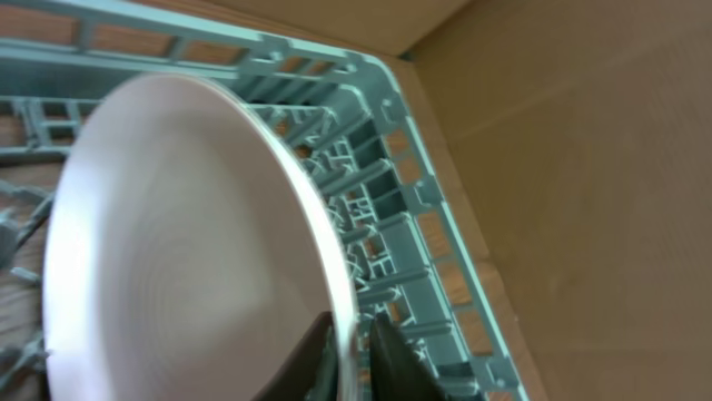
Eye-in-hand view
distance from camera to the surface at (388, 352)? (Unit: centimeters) 7.0 cm.
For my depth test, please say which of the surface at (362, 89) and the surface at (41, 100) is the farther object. The surface at (362, 89).
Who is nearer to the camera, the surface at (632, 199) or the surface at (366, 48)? The surface at (632, 199).
